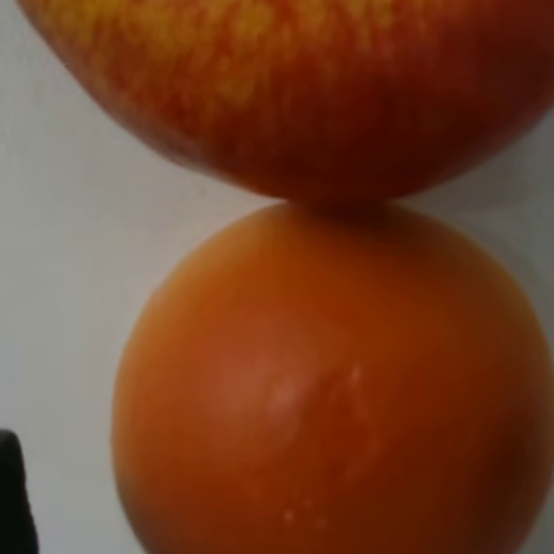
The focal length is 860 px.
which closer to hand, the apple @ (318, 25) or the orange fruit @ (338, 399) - the orange fruit
